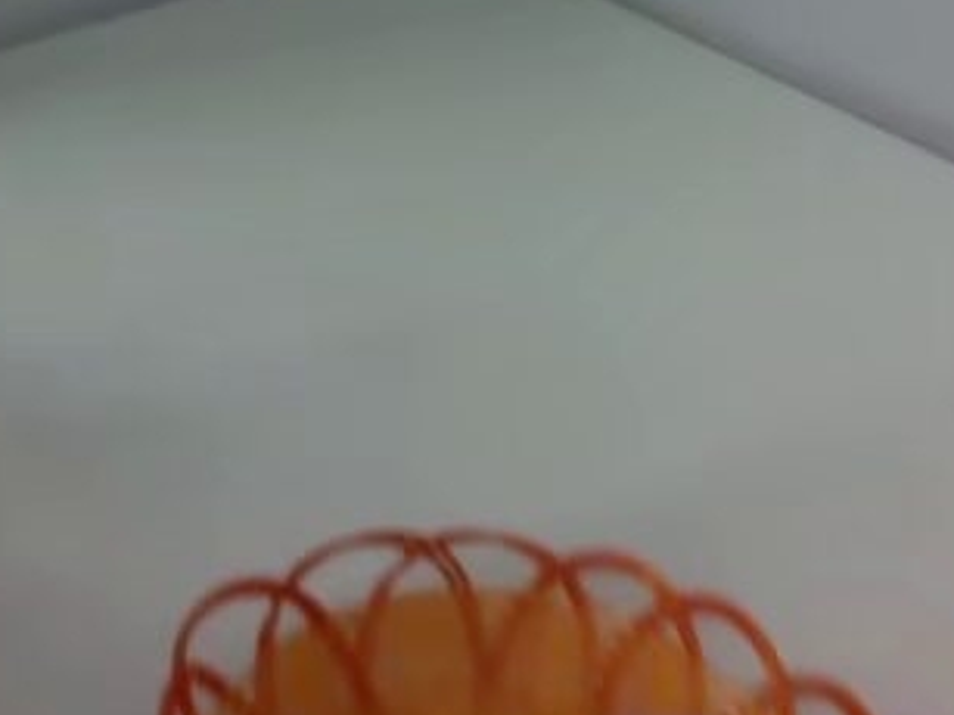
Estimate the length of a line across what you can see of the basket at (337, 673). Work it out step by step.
Real size ≈ 14.3 cm
Edge pixels: (163, 693), (853, 693)
Size in the image = 853 - 163 = 690 px
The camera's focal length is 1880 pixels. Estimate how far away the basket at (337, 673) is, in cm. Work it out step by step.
Depth = focal length · real size / size in the image = 1880 · 14.3 / 690 = 39.0 cm
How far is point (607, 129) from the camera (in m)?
0.666
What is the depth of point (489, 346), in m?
0.546
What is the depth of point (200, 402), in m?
0.542
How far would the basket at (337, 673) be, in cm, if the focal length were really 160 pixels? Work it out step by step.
Depth = focal length · real size / size in the image = 160 · 14.3 / 690 = 3.3 cm
